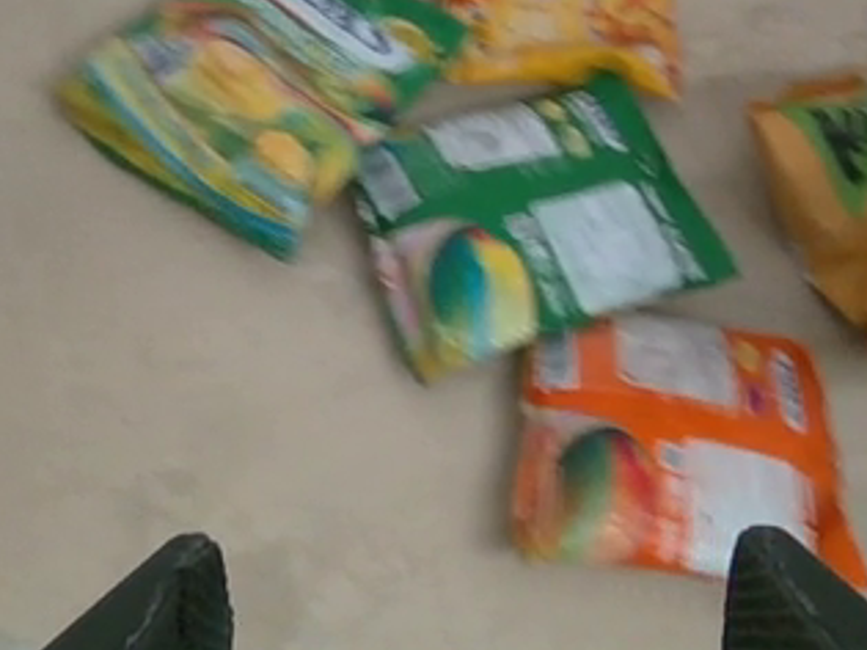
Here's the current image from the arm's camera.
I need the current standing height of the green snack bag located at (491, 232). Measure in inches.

1.4

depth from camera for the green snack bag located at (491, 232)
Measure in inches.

19.5

